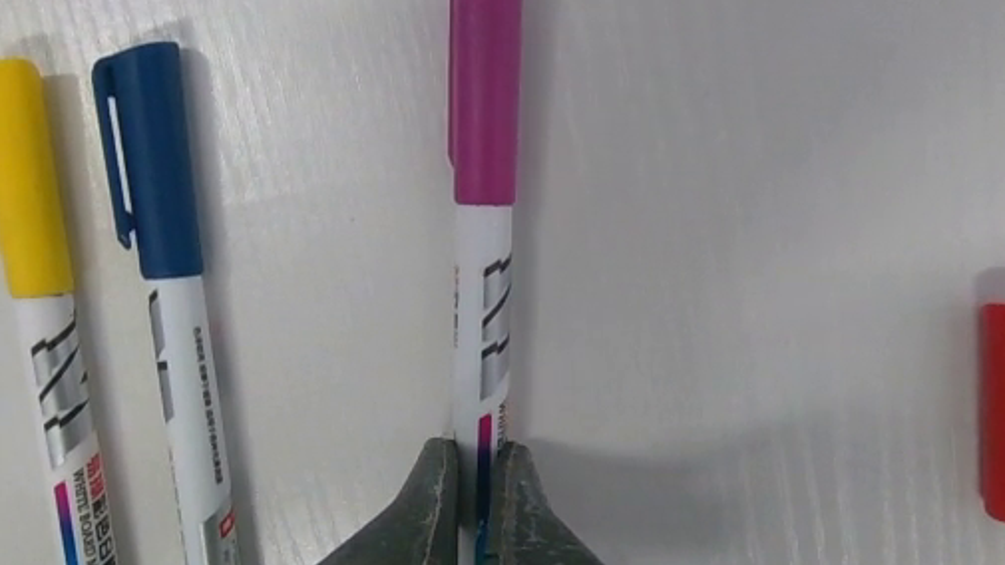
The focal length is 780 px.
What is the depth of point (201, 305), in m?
0.148
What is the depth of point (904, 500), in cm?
15.2
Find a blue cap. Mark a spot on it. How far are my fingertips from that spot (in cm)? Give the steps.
Where the fingertips would meet: at (525, 466), depth ≈ 14.9 cm
Blue cap: at (138, 78), depth ≈ 13.5 cm
Ahead = object depth - fingertip depth = 13.5 - 14.9 = -1.4 cm
Right of the fingertips ≈ -6.8 cm
Down from the fingertips ≈ -6.9 cm
Distance = √(ahead² + right² + down²) = √((-1.4)² + (-6.8)² + (-6.9)²) = 9.8 cm
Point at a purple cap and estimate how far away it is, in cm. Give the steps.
Location: (484, 74)
Edge pixels: (450, 73), (518, 75)
Span in the image = √((518 - 450)² + (75 - 73)²) = 68 px
Physical span ≈ 1.2 cm
Depth = focal length · physical span / span in the image = 780 · 1.2 / 68 = 13.8 cm
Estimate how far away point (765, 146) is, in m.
0.141
